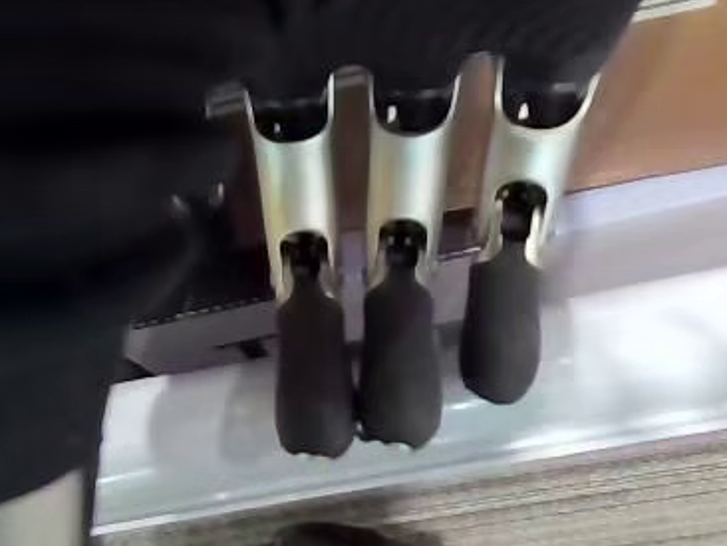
- If I drew a straight line from the spot at (493,501) to the spot at (686,235), how long would it be? Give it in centimeters. Just the number.
= 52
- how far the spot at (370,386) from the spot at (678,481)
Give it in centimeters. Just the number.
= 56
- Between the spot at (678,481) and the spot at (370,386), what's closest to the camera?
= spot at (370,386)
- How far does the camera sit from the spot at (358,384)? Give it in centimeters. Just the number.
= 10
- Camera distance of the spot at (493,501)? Give it in centimeters. Just the number.
= 57
- What is the true 3D distance from the spot at (358,384) to the spot at (684,411)? Give it in centimeters. Just the number.
= 5
- How far away from the viewer does the spot at (316,539) sit? Give it in centimeters. Just the number.
= 55
- Estimate the camera's range to the spot at (684,411). Give it in centimeters. Just the number.
= 10
